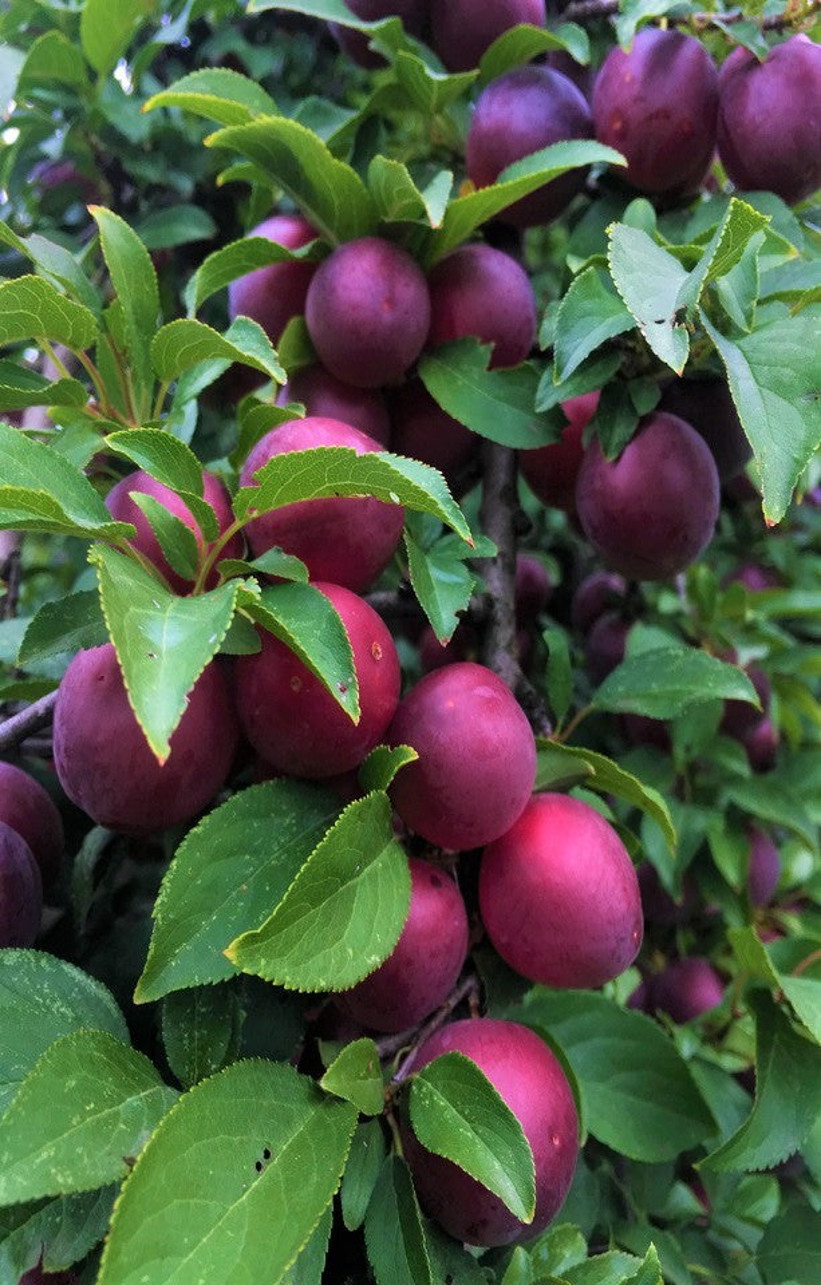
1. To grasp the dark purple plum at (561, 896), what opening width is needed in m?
0.035
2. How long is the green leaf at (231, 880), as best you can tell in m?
0.054
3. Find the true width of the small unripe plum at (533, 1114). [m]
0.036
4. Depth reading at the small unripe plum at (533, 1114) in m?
0.260
